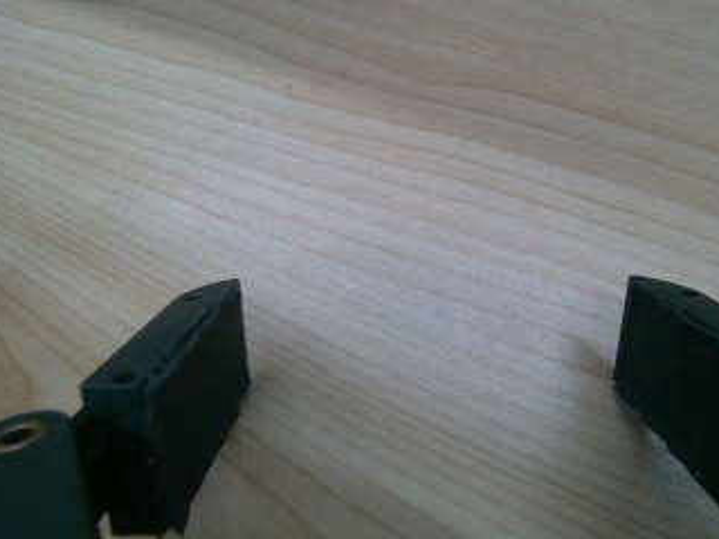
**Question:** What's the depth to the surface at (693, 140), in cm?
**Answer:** Close to 13 centimeters.

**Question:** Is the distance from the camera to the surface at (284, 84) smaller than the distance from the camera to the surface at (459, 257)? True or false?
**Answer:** false

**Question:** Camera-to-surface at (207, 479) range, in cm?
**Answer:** 10 centimeters from the camera.

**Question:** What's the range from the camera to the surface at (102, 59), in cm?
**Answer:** The surface at (102, 59) sits about 16 centimeters away.

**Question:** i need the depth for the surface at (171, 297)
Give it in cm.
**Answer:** Looks like 12 centimeters.

